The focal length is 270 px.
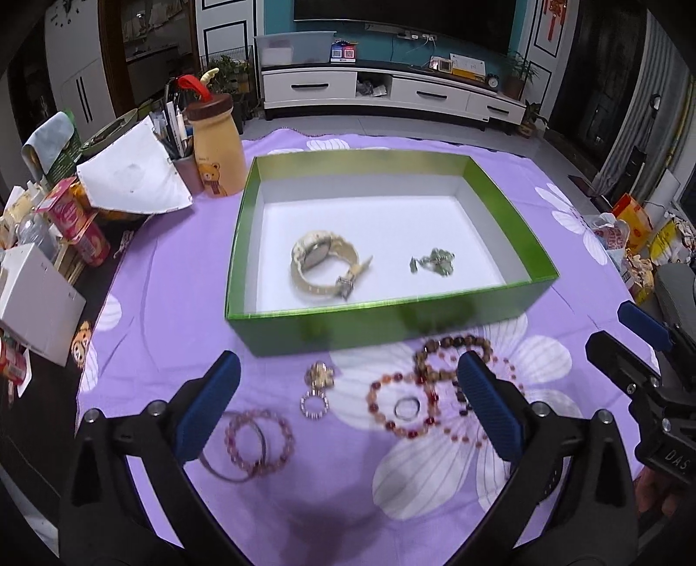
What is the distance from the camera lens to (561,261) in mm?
304

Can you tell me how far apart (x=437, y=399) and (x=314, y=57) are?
1.830 metres

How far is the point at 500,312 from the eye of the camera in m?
0.219

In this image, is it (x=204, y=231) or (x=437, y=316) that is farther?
(x=204, y=231)

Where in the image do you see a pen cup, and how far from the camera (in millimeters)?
[185,167], 301 millimeters

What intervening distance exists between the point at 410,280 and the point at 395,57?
206.4 cm

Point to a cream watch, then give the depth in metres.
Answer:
(324, 265), 0.271 metres

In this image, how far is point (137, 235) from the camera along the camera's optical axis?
28.5 centimetres

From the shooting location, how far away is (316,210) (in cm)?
32.2

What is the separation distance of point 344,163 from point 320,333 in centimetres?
20.6

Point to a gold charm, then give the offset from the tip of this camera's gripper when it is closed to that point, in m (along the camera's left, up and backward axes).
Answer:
(319, 374), offset (0.021, -0.041, -0.064)

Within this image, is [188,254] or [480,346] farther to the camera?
[188,254]

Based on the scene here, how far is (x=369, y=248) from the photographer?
28.8 centimetres

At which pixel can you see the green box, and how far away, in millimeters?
(391,325), 193 millimeters

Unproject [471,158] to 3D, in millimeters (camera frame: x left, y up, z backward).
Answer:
(-161, 153, -300)

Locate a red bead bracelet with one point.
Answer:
(402,409)

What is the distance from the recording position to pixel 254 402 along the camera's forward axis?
187 mm

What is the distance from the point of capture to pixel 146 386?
178 mm

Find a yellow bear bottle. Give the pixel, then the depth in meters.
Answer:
[217,147], 0.283 meters

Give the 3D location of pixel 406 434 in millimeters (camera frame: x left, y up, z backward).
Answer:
(-45, -123, -178)

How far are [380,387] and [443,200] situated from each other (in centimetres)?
26.9

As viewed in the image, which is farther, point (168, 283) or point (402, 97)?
point (402, 97)

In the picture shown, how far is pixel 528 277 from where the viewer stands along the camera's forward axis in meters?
0.230
